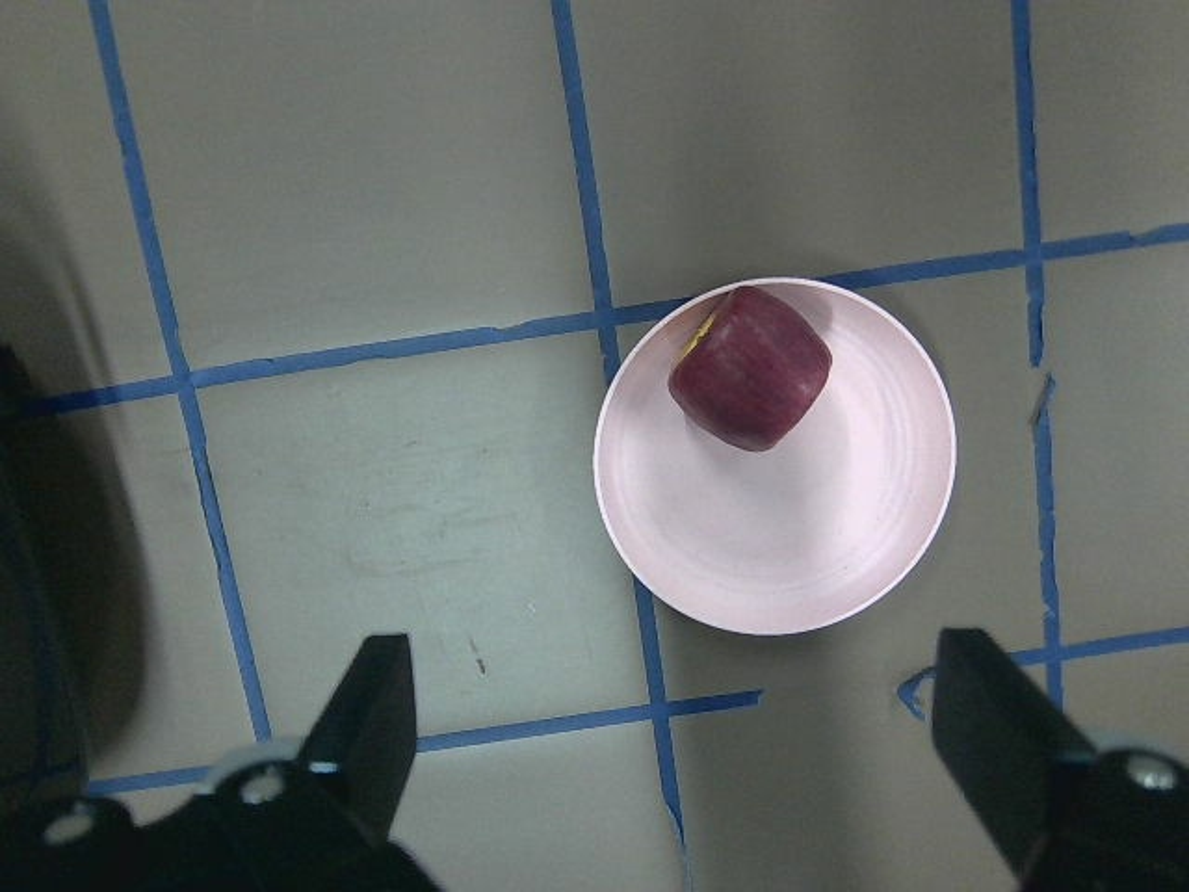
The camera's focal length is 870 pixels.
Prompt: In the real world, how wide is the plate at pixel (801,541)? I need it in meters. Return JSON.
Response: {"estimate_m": 0.19}

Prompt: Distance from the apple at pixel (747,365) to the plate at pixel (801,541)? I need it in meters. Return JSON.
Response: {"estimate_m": 0.14}

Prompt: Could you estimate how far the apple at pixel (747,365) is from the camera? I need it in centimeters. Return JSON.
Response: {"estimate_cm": 41}

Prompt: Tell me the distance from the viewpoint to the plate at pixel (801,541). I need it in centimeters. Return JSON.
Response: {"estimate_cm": 50}

